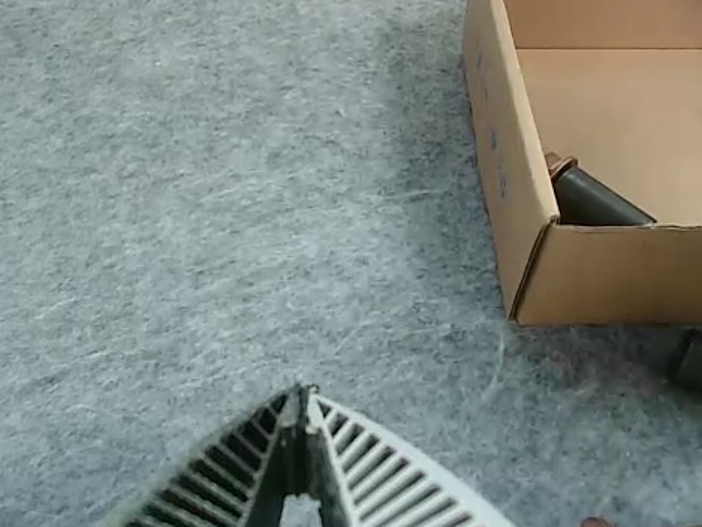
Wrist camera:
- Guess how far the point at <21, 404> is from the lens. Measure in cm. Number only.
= 20.5
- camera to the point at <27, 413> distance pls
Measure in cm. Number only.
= 20.3
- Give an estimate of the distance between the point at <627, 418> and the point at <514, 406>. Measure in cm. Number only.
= 3.3
